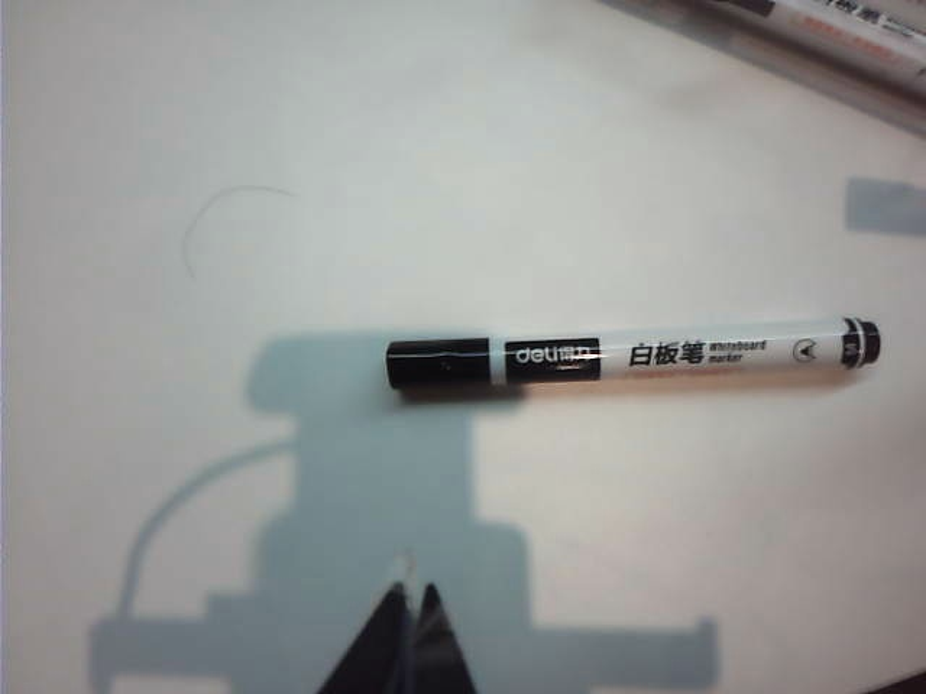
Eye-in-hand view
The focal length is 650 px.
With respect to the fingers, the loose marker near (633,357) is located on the right.
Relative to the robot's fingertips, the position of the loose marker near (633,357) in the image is higher.
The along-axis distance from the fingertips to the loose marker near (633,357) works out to 102 mm.
